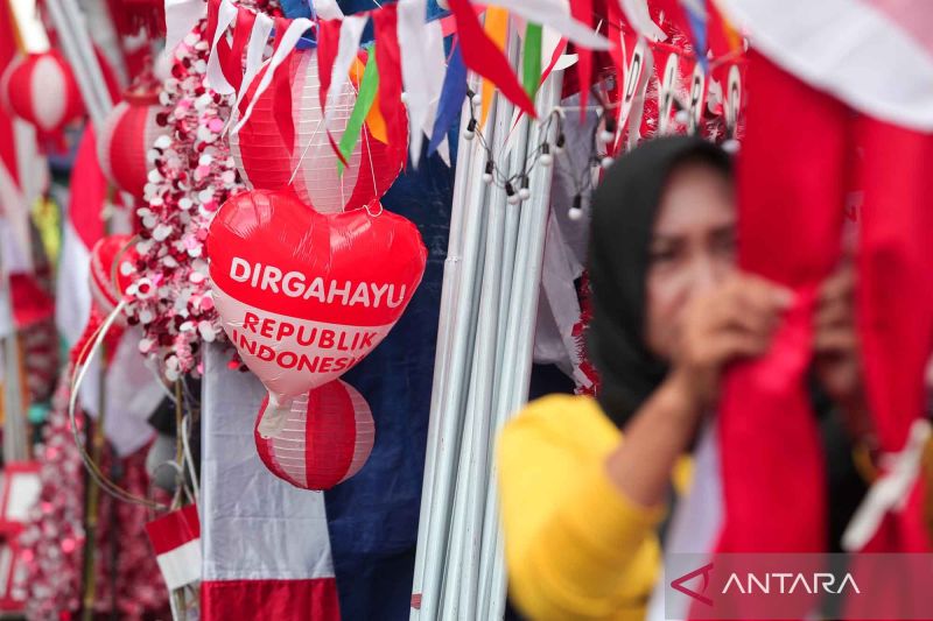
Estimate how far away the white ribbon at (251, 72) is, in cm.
552.0
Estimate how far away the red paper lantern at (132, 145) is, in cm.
830.5
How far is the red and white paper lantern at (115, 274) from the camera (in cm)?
828.9
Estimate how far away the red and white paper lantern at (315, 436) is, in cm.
612.1
